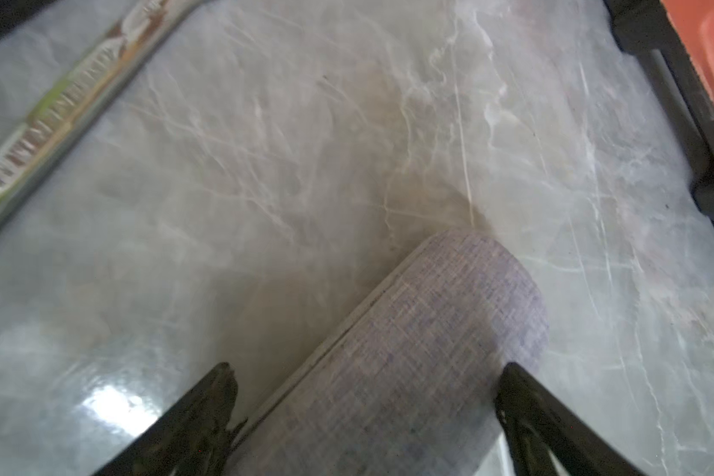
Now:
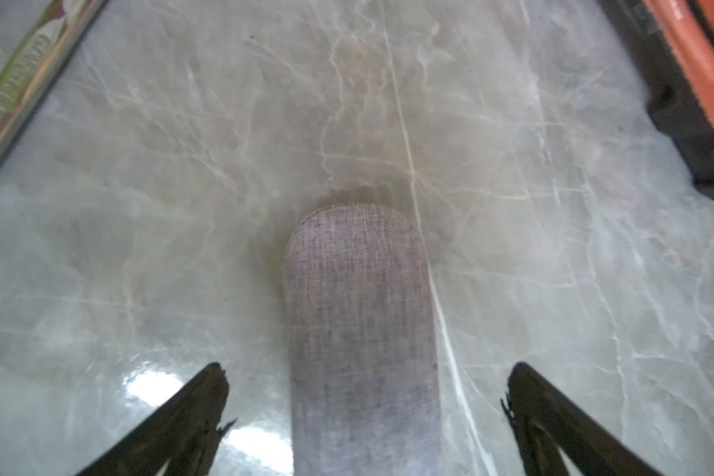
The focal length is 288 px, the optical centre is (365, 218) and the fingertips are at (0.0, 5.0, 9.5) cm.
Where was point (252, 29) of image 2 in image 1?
[326, 70]
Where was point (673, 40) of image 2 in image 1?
out of view
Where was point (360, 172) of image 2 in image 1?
[422, 231]
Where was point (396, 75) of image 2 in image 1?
[464, 132]
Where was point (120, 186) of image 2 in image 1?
[167, 226]
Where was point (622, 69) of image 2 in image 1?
[669, 148]
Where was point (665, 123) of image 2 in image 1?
[710, 206]
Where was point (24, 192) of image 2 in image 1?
[56, 225]
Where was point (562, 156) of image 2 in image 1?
[614, 229]
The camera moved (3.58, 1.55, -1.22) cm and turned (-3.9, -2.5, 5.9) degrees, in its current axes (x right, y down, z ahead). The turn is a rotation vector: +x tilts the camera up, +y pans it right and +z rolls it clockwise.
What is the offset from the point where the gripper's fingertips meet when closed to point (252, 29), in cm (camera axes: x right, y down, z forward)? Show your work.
In image 1: (326, 70)
Lens distortion: small
Without the rotation = (326, 70) rotated by (3.9, 2.5, -5.9) degrees = (321, 50)
Parallax in x = 321 - 252 = 69 px
Pixels from centre = 321 - 365 = -44 px
Depth = (focal length · move right - pixels from centre · move ahead) / parallax = (288 · 3.58 - (-44) · (-1.22)) / 69 = (1031.04 - 53.68) / 69 = 977.36 / 69 = 14.2 cm
Right of the camera ≈ -5.5 cm
Down from the camera ≈ -8.7 cm
Offset = (right, down, depth) - fingertips = (-5.5, -8.7, 14.2) - (0.0, 5.0, 9.5) = (-5.5, -13.7, 4.7) cm
Would closing now pinch that exact spot? no
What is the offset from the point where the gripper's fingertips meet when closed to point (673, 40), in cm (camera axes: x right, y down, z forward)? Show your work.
In image 1: out of view, so can't triangulate
Depth by eye ≈ 16.3 cm
Right of the camera ≈ 17.4 cm
Down from the camera ≈ -9.4 cm
Offset = (right, down, depth) - fingertips = (17.4, -9.4, 16.3) - (0.0, 5.0, 9.5) = (17.4, -14.4, 6.8) cm
Would closing now pinch that exact spot? no
